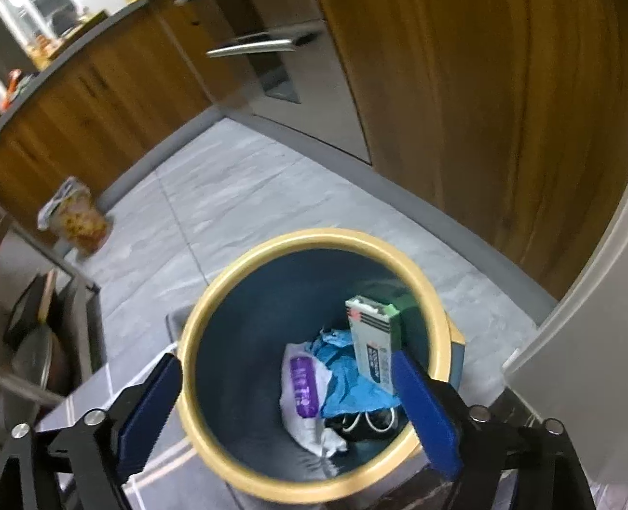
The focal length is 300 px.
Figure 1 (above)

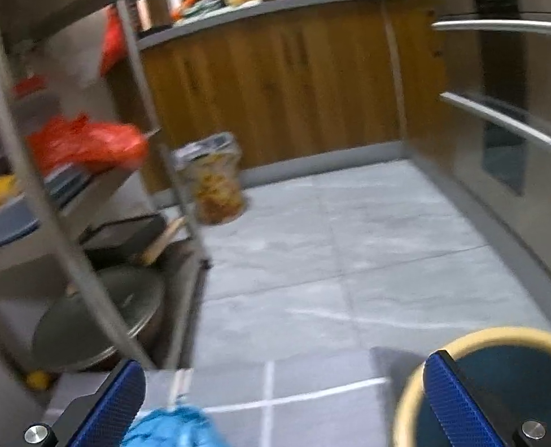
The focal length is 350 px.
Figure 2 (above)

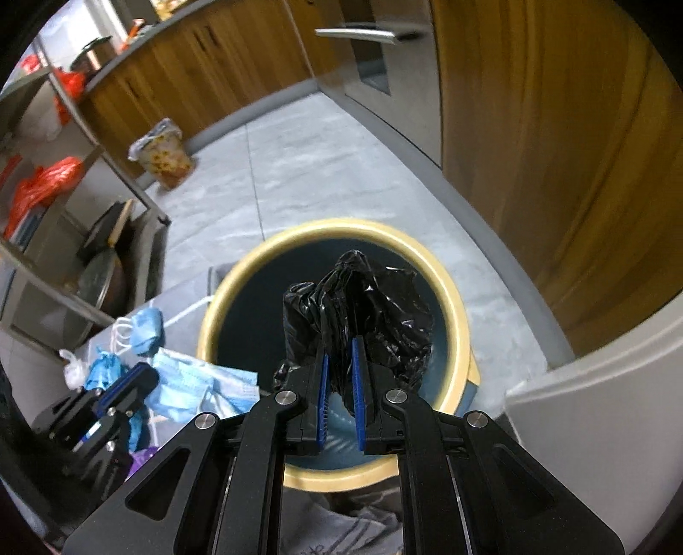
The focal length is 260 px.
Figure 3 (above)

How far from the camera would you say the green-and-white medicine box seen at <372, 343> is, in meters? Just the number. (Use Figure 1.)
0.350
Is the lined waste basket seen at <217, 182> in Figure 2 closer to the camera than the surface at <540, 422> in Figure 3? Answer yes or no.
No.
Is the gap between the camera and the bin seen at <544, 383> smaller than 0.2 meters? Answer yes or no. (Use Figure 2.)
No.
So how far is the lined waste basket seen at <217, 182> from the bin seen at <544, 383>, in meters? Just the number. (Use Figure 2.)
1.169
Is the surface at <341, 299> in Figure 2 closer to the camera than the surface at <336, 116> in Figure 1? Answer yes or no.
No.
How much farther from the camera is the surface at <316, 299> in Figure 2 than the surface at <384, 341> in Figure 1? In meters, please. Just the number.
0.533
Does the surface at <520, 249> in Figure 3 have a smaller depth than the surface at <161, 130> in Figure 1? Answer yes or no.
Yes.
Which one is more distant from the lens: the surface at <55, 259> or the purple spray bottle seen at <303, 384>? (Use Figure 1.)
surface at <55, 259>
